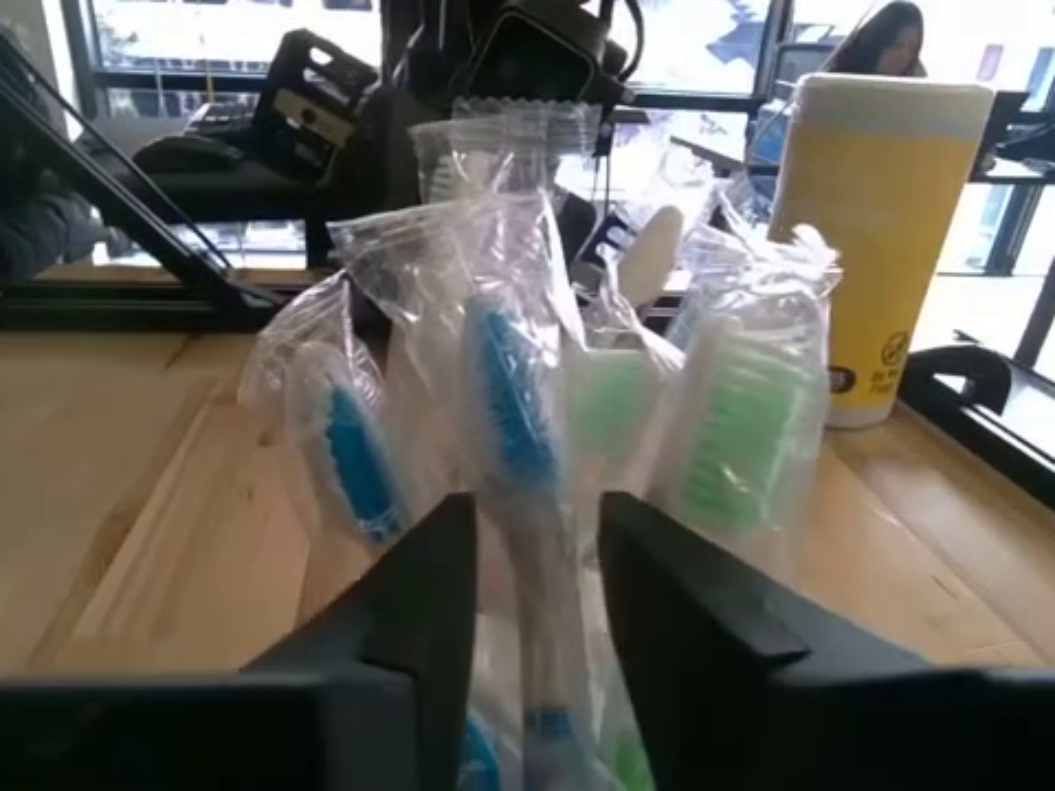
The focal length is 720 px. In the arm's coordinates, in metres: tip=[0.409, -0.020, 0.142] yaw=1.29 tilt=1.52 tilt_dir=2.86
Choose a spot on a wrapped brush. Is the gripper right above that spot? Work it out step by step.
Wrapped brush: pixel (511, 449)
Spot straight below the gripper: (537, 669)
Gap right in the picture ≈ -0.005 m
Gap up in the picture ≈ 0.015 m
Picture right, in the arm's axes = (cos(yaw), sin(yaw)) = (cos(1.29), sin(1.29)) = (0.277, 0.961)
Picture up, in the arm's axes = (-sin(yaw), cos(yaw)) = (-0.961, 0.277)
Move = gap right × picture right + gap up × picture up = -0.005 × (0.277, 0.961) + 0.015 × (-0.961, 0.277) = (-0.016, -0.001) m
Goal = tip + move = (0.409, -0.020) + (-0.016, -0.001) = (0.393, -0.021) m
Length of the move = √((-0.016)² + (-0.001)²) = 0.016 m
Lined up (within 0.02 m)? 0.016 < 0.02, so yes
